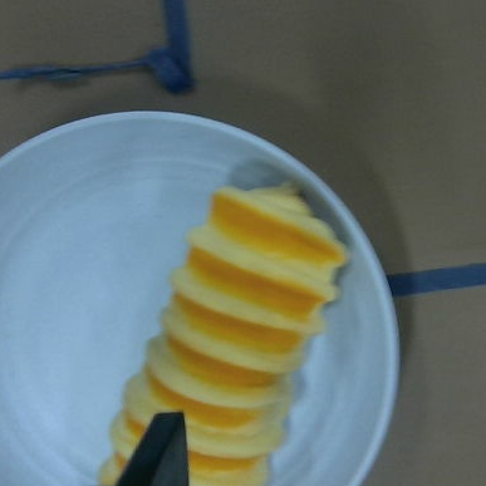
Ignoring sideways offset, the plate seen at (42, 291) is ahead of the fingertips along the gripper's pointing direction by 10.0 centimeters.
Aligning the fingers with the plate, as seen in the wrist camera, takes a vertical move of 1.1 centimeters up.
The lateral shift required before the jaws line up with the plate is 13.4 centimeters left.
